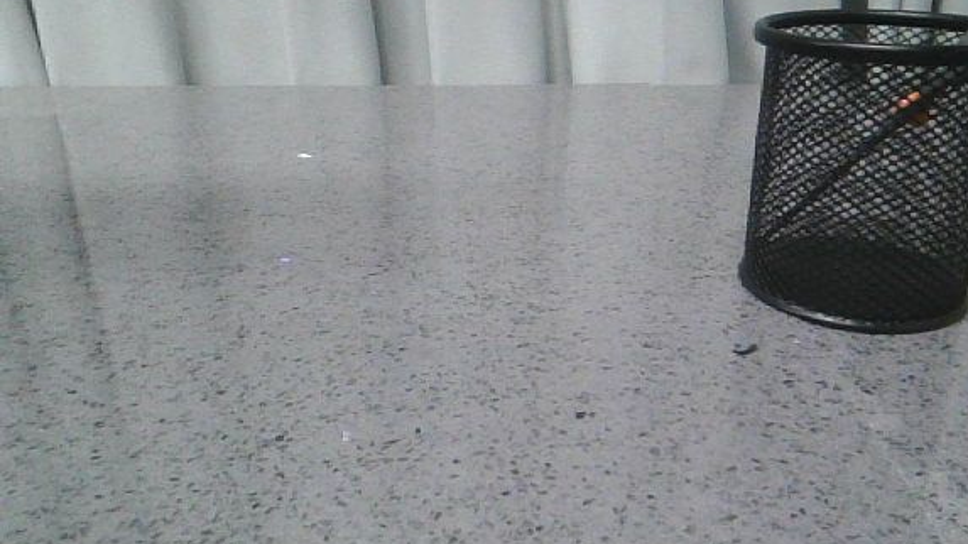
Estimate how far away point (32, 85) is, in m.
0.668
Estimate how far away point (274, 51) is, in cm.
70.3
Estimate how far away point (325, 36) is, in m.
0.655
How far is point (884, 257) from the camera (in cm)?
27.6
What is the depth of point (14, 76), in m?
0.669
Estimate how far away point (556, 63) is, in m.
0.722
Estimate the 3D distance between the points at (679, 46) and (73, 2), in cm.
47.3
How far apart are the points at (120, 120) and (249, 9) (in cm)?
13.9
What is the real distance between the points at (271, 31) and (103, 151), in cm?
17.0
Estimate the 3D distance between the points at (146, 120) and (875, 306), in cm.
61.3
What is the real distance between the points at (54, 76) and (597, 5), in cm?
43.9
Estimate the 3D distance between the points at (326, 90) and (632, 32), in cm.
25.0
